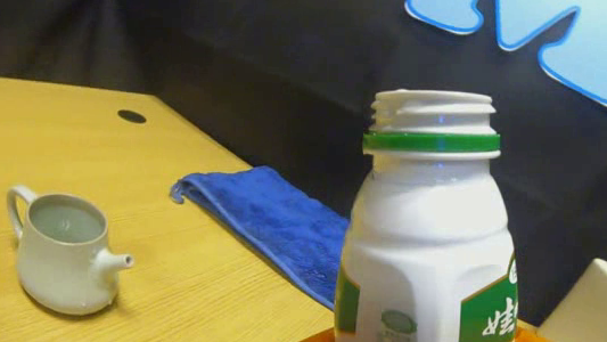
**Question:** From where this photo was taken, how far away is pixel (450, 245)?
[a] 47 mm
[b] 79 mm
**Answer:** [b]

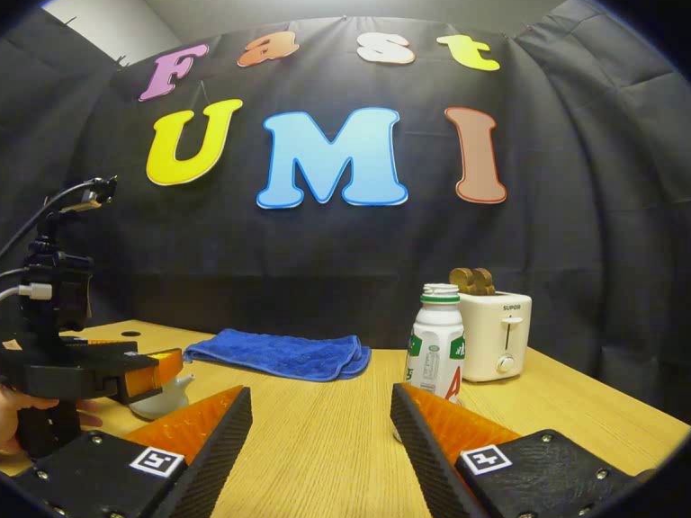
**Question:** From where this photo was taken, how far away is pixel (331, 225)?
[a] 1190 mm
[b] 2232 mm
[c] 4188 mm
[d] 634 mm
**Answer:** [d]

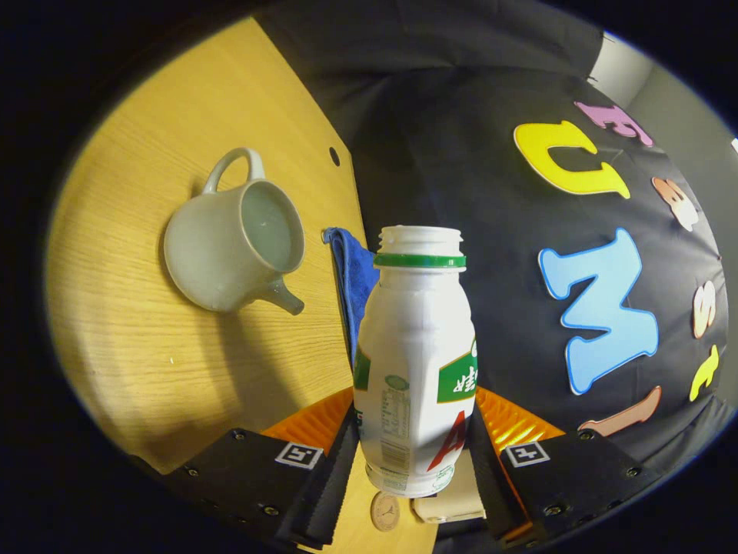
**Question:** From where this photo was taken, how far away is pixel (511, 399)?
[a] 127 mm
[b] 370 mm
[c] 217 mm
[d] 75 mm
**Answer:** [b]

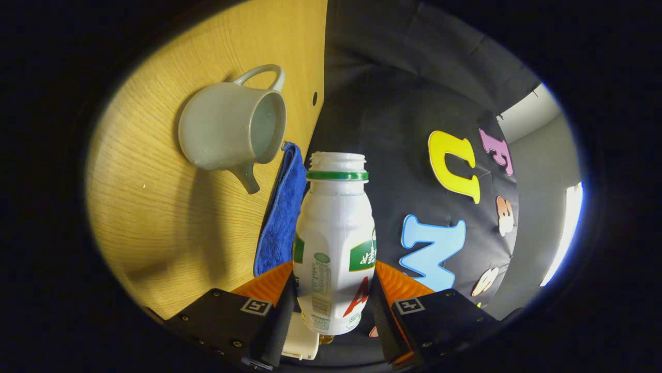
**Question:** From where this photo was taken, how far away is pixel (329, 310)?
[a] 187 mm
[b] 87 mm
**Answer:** [b]

